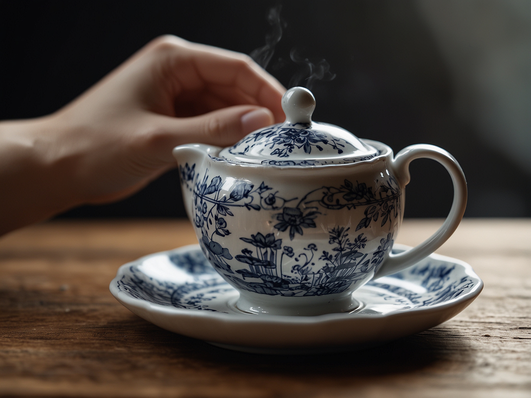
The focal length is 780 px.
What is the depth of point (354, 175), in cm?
32.9
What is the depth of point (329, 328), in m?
0.295
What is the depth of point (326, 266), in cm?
32.9
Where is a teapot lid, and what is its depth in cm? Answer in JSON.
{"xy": [300, 139], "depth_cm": 34.1}
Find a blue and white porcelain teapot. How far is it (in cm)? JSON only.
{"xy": [305, 210], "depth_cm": 32.1}
